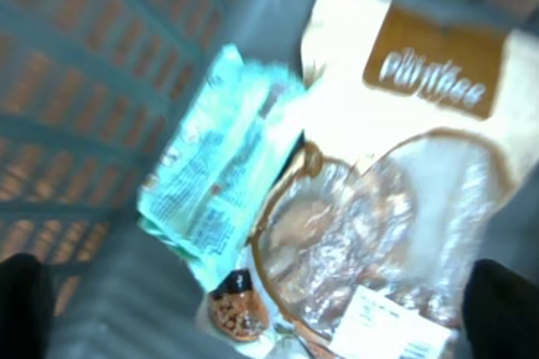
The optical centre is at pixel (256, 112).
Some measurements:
Tell me where the teal packet is, measured from the fingertips: x, y, z in centimetres, camera axes x forward, y left, z up. (16.5, 2.4, -0.5)
